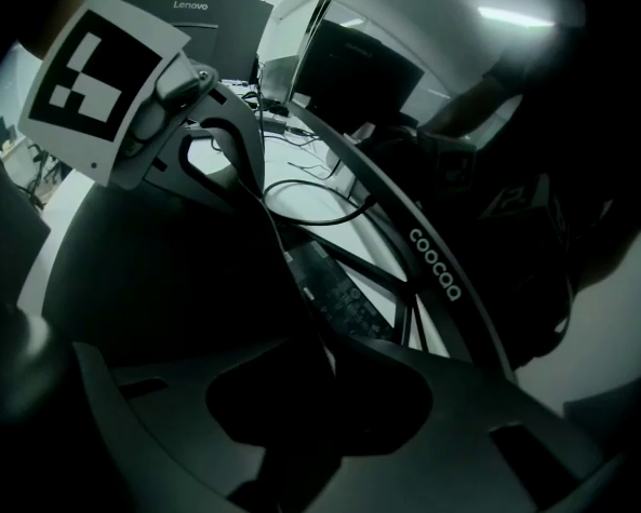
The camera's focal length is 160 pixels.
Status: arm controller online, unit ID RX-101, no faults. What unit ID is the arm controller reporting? The arm controller is reporting unit ID RX-101.
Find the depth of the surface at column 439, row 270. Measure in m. 0.072 meters
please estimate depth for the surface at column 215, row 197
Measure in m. 0.126 meters
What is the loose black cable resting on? It's lying on the white desk surface.
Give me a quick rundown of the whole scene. It's a dark, wide-angle view over a white desk with black cables and a dark labelled block on it. A curved-looking frame marked coocaa runs down the right of centre with reflections in its glossy panel, and a black-and-white square marker is at upper left. Dark gripper parts fill most of the bottom.
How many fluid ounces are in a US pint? There are 16 US fluid ounces in a US pint.
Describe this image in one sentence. A dim, fisheye-style wrist view shows a cluttered white desk with cables, a coocaa-branded screen edge, a Lenovo-branded dark item and a black-and-white square marker.
